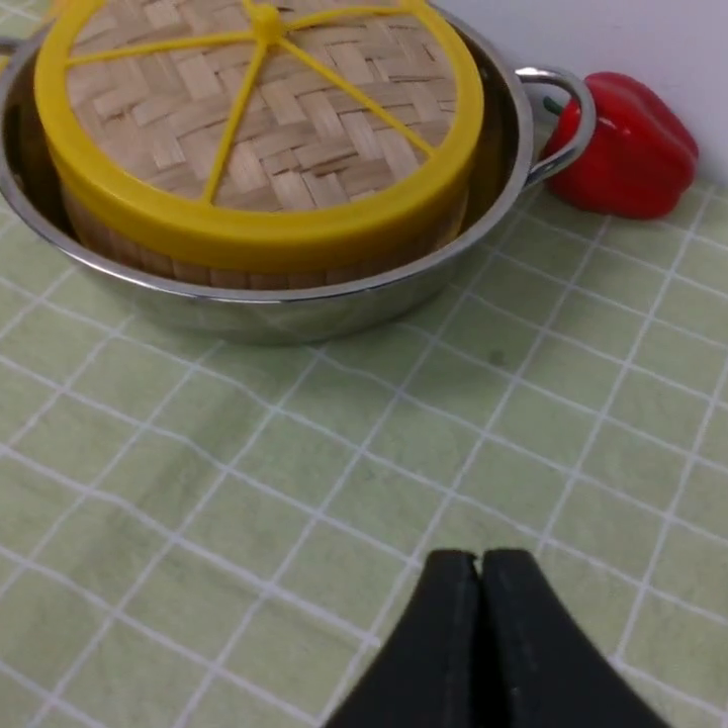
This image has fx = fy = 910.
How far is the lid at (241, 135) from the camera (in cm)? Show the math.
Actual span ≈ 20.5 cm
Edges: (48, 135), (477, 135)
Span in the image = 477 - 48 = 429 px
Depth = focal length × actual span / span in the image = 910 × 20.5 / 429 = 43.5 cm
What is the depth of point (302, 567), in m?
0.402
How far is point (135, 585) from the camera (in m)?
0.390
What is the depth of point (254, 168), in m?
0.425
